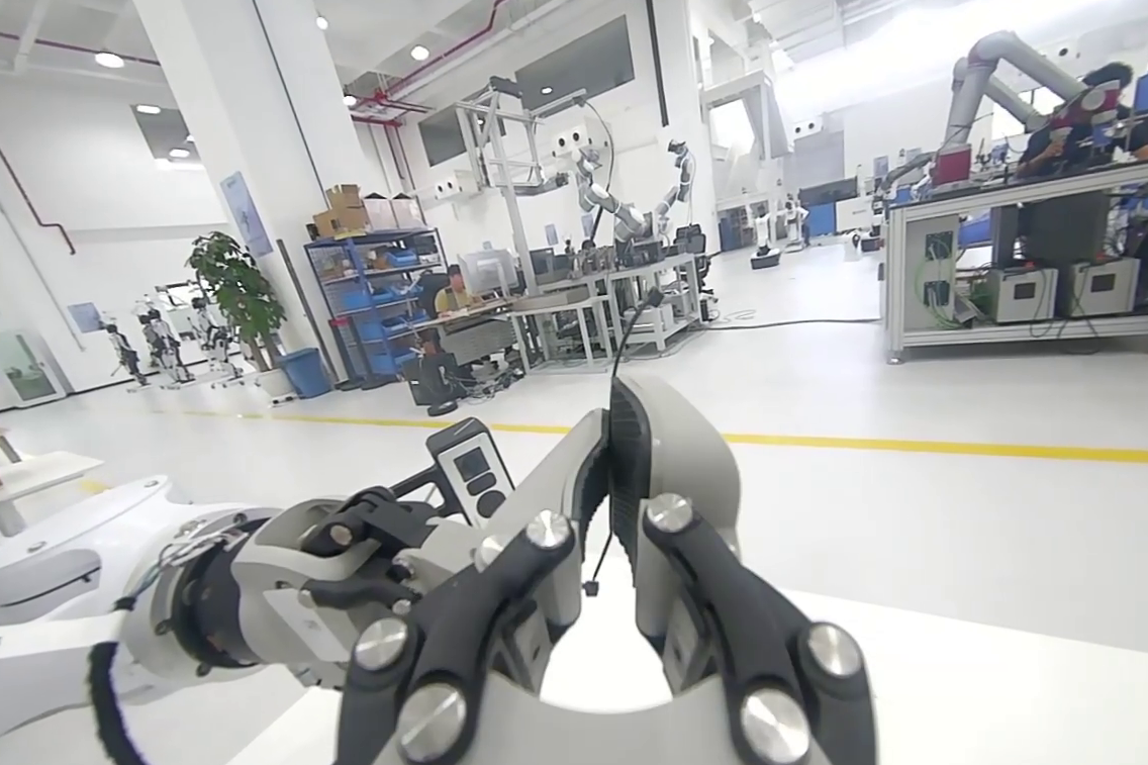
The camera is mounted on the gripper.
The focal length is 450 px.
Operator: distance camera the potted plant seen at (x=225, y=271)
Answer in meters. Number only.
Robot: 4.066
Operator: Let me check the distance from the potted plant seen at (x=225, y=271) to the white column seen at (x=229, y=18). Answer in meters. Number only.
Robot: 1.955
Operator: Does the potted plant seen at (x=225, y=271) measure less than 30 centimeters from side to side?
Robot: No
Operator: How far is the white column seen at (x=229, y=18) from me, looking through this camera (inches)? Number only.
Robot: 138.1
